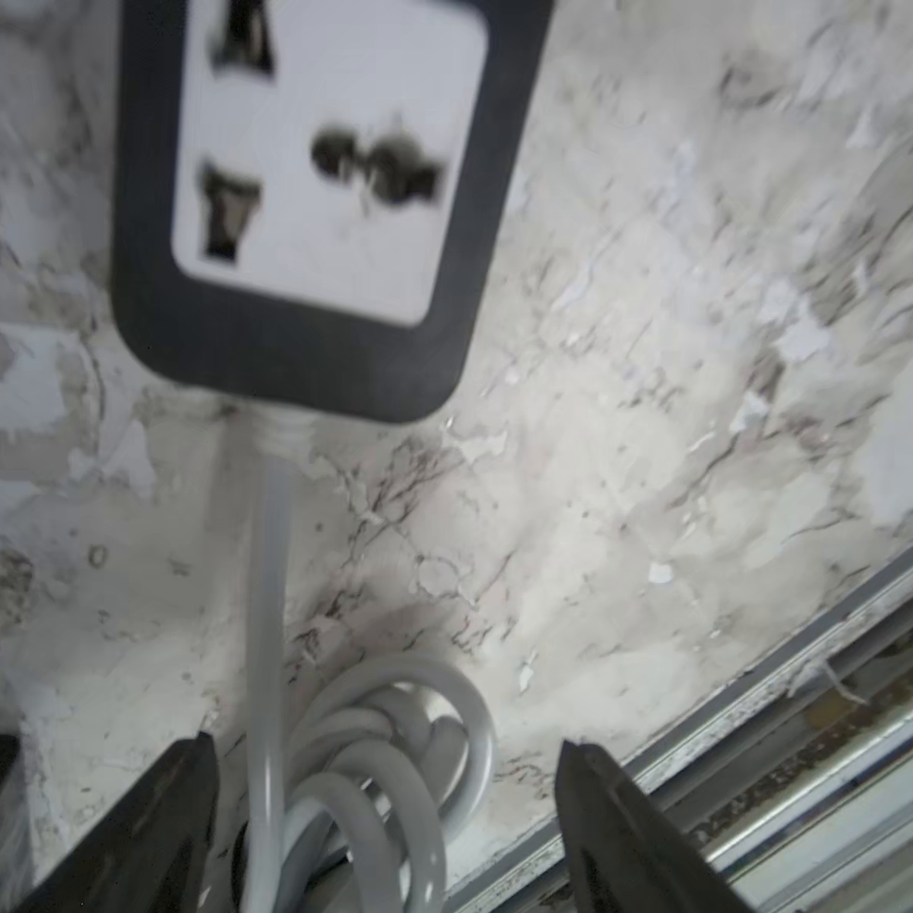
Figure out if the end effector must move up or down in its own image frame to point at the white plug at (327, 91).
It's up.
what sideways move puts the gripper in line with the white plug at (327, 91)?
7 millimeters to the left, roughly.
Estimate depth: the white plug at (327, 91).
Maybe 63 millimeters.
